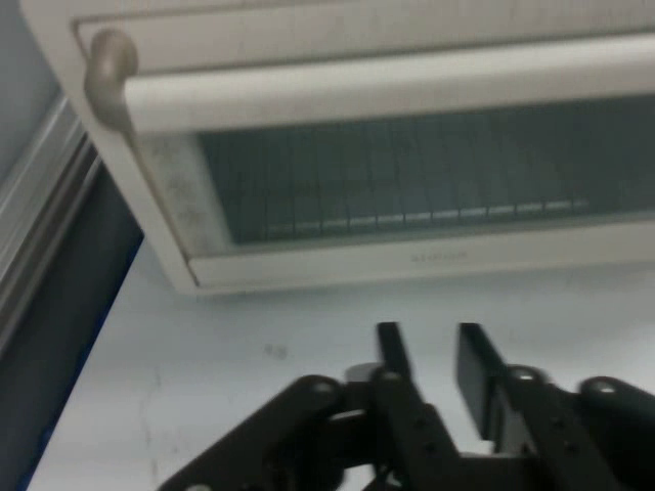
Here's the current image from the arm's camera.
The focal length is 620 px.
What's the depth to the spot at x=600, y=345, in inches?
Roughly 18.9in
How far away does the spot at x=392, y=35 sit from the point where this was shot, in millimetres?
Roughly 305mm
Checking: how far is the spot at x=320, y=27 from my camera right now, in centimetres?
Roughly 29.9cm
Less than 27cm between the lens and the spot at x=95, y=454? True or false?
False
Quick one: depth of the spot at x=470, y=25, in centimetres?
Roughly 30.3cm
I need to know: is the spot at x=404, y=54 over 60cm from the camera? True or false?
False
